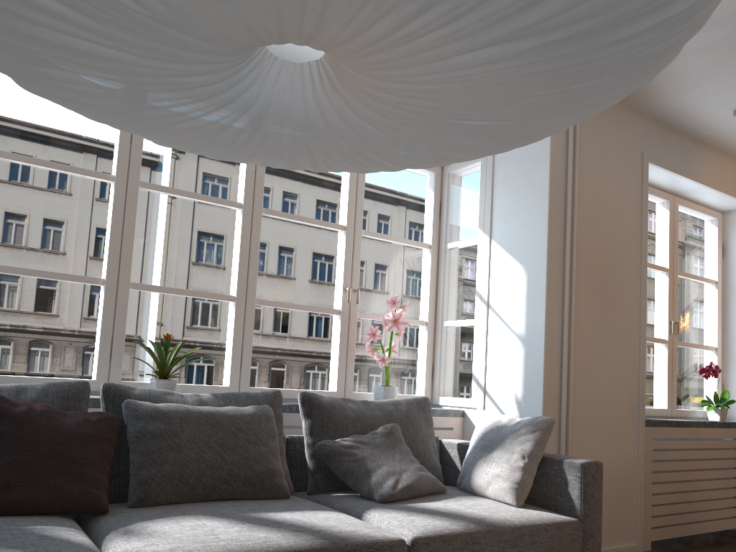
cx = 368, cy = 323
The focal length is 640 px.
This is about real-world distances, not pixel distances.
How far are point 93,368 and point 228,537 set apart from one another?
1382 inches

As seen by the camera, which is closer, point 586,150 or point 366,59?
point 366,59

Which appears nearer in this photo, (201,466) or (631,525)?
(201,466)

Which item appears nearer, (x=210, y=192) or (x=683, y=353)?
(x=683, y=353)

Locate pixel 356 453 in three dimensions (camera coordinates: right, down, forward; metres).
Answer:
(-0.05, 0.59, 2.92)

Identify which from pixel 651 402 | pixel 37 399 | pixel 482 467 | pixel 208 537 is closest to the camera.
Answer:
pixel 208 537

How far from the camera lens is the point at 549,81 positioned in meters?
1.09

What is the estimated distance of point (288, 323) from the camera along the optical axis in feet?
174

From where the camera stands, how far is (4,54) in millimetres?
1123

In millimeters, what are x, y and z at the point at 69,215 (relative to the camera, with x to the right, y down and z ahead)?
(-24914, -9054, 53024)

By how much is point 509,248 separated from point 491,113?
8.93ft

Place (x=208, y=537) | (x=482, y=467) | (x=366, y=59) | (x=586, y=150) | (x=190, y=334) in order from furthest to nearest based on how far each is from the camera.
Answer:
(x=190, y=334), (x=586, y=150), (x=482, y=467), (x=208, y=537), (x=366, y=59)

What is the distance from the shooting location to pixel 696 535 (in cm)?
454

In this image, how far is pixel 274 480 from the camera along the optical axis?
2647mm

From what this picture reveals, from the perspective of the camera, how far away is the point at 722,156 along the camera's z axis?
4.73 metres

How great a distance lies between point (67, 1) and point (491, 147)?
0.87m

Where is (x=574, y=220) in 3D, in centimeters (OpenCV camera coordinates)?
(120, -60, 369)

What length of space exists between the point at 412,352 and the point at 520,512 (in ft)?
166

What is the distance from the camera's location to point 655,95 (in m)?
3.89

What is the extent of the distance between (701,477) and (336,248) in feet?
165

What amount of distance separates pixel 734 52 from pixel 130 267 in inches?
132

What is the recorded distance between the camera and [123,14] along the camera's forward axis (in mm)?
919

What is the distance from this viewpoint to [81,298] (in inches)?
2086
